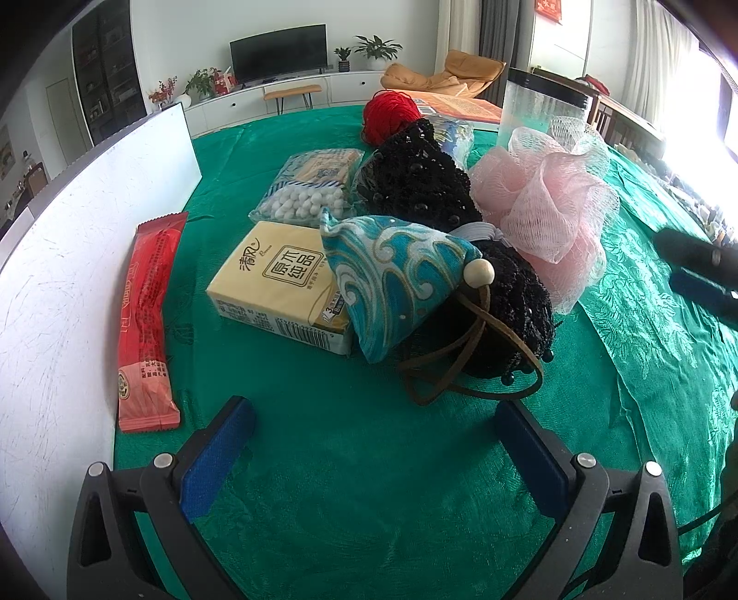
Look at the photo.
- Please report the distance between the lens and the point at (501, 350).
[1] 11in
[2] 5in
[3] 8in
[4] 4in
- 4
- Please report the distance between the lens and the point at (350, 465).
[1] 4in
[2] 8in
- 1
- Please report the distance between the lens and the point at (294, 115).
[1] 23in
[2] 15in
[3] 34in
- 2
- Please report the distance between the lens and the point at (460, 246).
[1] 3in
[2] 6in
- 1
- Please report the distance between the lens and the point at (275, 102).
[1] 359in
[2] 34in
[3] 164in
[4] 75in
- 4
